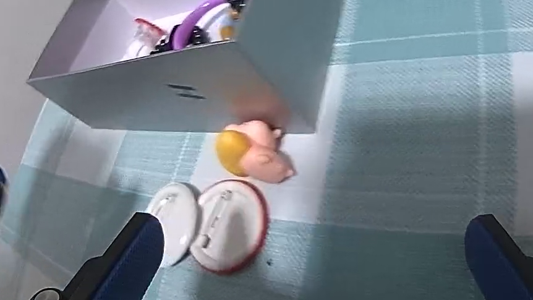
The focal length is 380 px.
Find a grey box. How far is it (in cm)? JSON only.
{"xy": [269, 74], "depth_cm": 13.3}
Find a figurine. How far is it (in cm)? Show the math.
Position in the image: (245, 147)
Edge pixels: (243, 124), (261, 181)
Span in the image = sqrt((261 - 243)**2 + (181 - 124)**2) = 60 px
Actual span ~ 2.4 cm
Depth = focal length * actual span / span in the image = 380 * 2.4 / 60 = 15.2 cm
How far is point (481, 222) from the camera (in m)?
0.10
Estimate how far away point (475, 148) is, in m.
0.13
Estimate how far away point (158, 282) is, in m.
0.15
